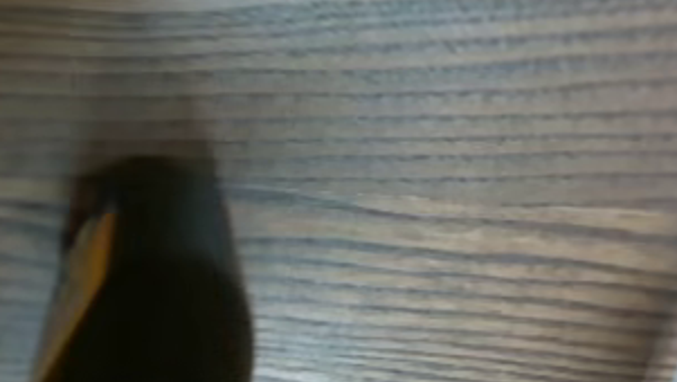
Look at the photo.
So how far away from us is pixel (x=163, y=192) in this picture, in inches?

6.4 in, roughly.

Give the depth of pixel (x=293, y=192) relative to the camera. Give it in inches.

About 7.0 in from the camera.

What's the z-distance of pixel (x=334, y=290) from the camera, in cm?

That's 19.1 cm.

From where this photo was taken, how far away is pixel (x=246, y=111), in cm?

Close to 16.8 cm.

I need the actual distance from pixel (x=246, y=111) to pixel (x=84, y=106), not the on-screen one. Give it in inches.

Close to 1.5 in.

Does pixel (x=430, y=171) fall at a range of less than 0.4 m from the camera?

Yes.

